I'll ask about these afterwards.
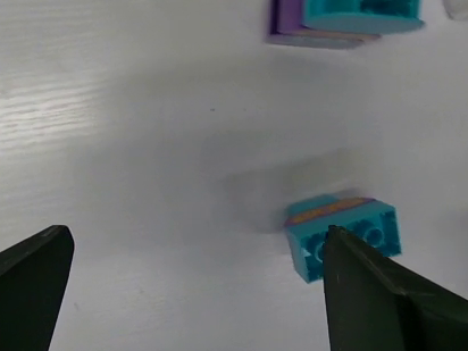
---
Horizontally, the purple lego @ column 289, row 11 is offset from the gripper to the right.
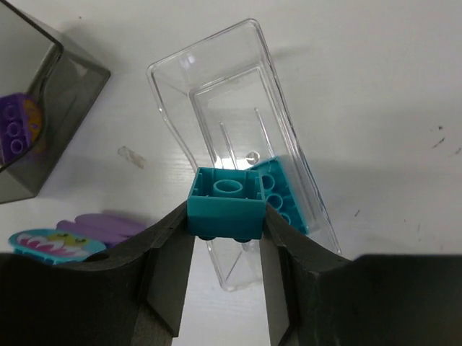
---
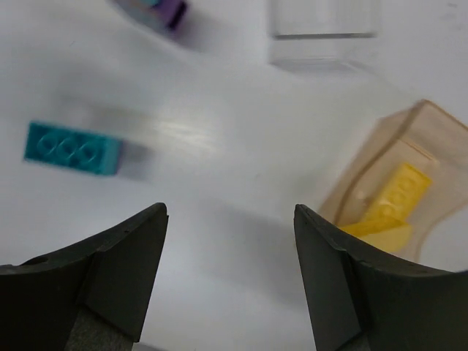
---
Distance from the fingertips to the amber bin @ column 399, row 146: 207 mm.
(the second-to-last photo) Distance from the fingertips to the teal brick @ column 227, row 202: 26 mm.
